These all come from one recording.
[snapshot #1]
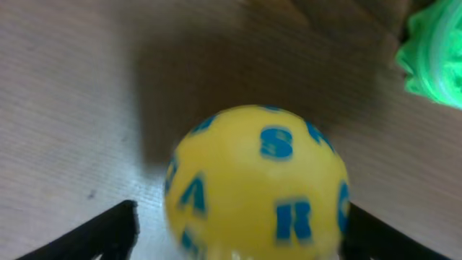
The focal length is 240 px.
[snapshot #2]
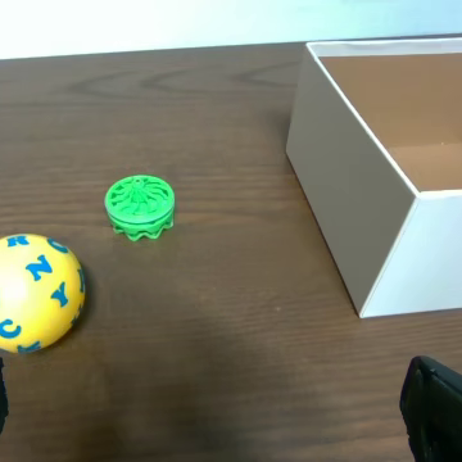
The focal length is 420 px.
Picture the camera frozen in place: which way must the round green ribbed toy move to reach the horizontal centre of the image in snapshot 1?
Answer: left
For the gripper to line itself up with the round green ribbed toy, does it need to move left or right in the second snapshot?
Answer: left
